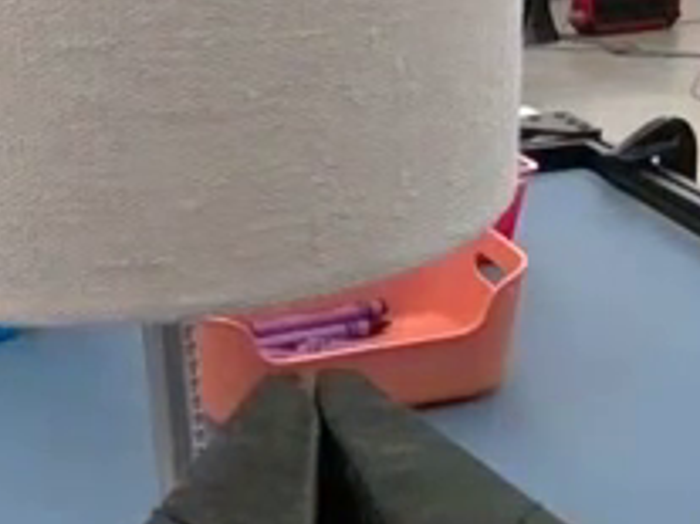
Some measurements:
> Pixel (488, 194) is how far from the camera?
Somewhere near 0.206 m.
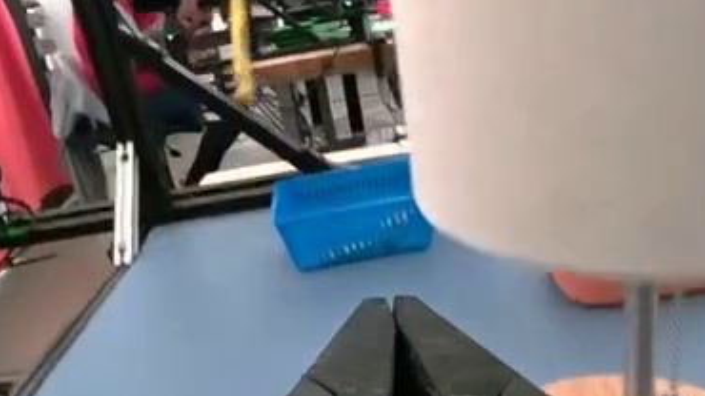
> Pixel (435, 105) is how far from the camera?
Somewhere near 0.177 m.
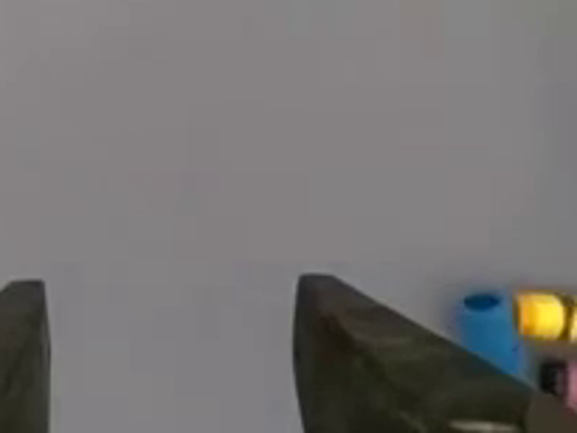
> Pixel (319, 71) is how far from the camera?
Somewhere near 0.194 m.
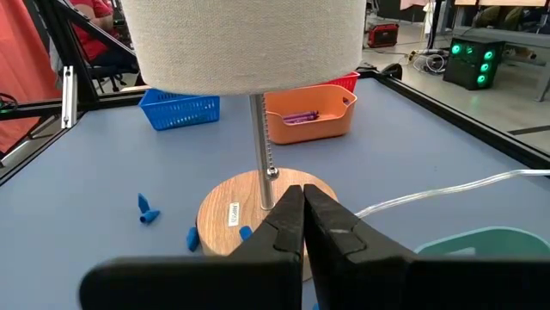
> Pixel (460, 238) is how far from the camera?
Somewhere near 0.200 m.
